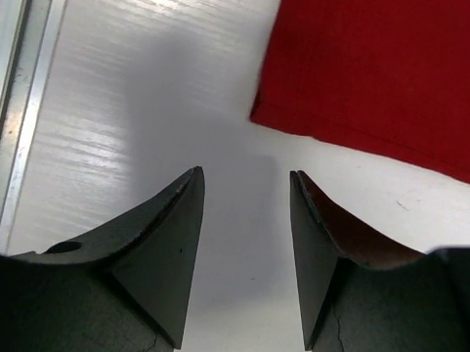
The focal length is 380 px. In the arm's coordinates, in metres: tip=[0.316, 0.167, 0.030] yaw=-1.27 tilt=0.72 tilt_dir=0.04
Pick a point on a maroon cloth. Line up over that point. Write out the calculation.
Maroon cloth: at (421, 48)
Where the gripper would land: (236, 161)
Gap right in the picture ≈ 0.088 m
Gap up in the picture ≈ 0.050 m
Picture right, in the arm's axes = (cos(yaw), sin(yaw)) = (cos(-1.27), sin(-1.27)) = (0.296, -0.955)
Picture up, in the arm's axes = (-sin(yaw), cos(yaw)) = (0.955, 0.296)
Move = gap right × picture right + gap up × picture up = 0.088 × (0.296, -0.955) + 0.050 × (0.955, 0.296) = (0.074, -0.069) m
Goal = tip + move = (0.316, 0.167) + (0.074, -0.069) = (0.390, 0.098) m
Length of the move = √(0.074² + (-0.069)²) = 0.101 m
Lined up to begin with (within 0.02 m)? 0.101 ≥ 0.02, so no
